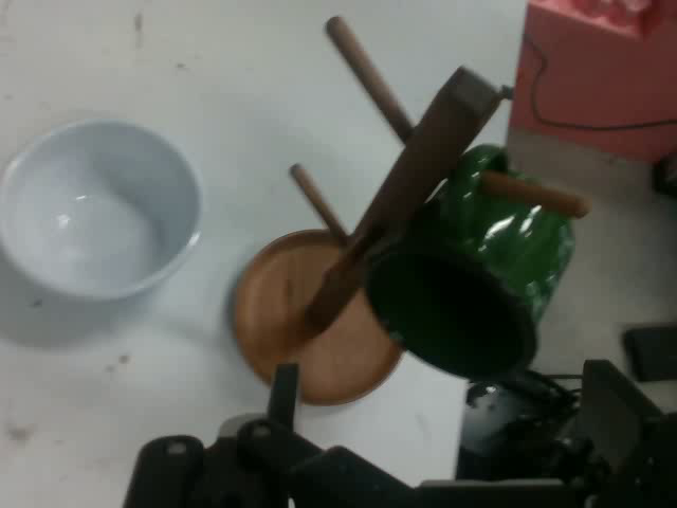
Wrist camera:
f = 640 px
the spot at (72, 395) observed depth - 47.0 cm
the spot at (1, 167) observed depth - 52.1 cm
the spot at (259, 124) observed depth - 59.0 cm
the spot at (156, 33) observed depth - 60.0 cm
